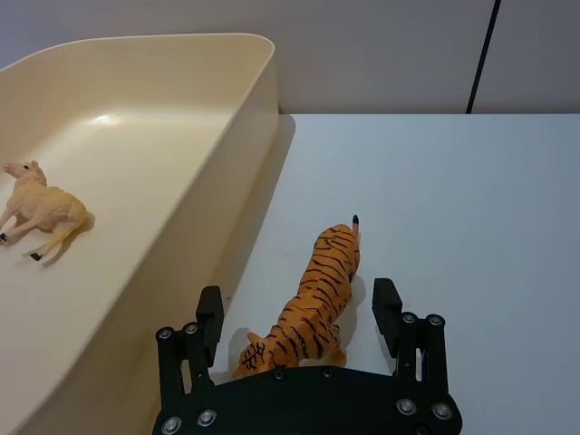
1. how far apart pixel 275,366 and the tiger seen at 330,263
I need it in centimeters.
5 centimeters.
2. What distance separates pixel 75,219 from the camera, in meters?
0.26 meters.
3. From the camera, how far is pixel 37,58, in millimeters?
338 millimeters.
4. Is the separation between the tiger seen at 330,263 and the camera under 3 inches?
No.
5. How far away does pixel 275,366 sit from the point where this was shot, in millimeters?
138 millimeters.
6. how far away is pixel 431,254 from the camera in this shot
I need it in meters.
0.23 meters.
